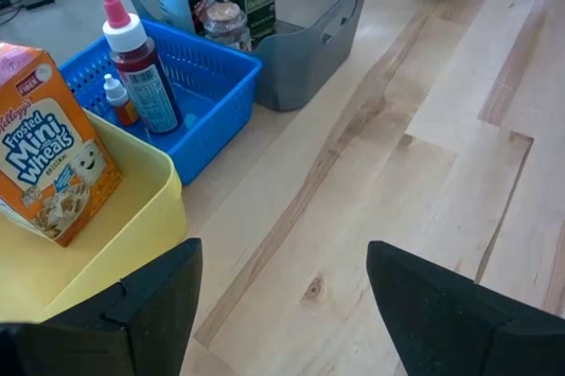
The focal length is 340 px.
### Someone wants to drag the blue plastic basket at (212, 72) to the yellow tray at (16, 276). Do they drag it right or left in the picture?
left

### is the robot's gripper to the right of the red squeeze bottle? True or false?
true

### Would you say the orange cardboard cereal box at (4, 136) sits to the left of the claw? True or false?
true

